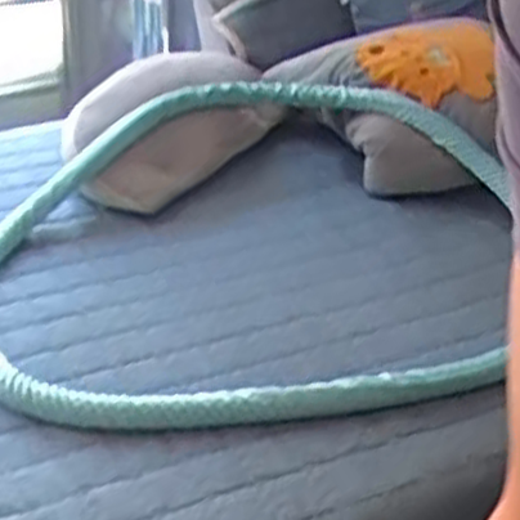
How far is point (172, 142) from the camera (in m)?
1.26
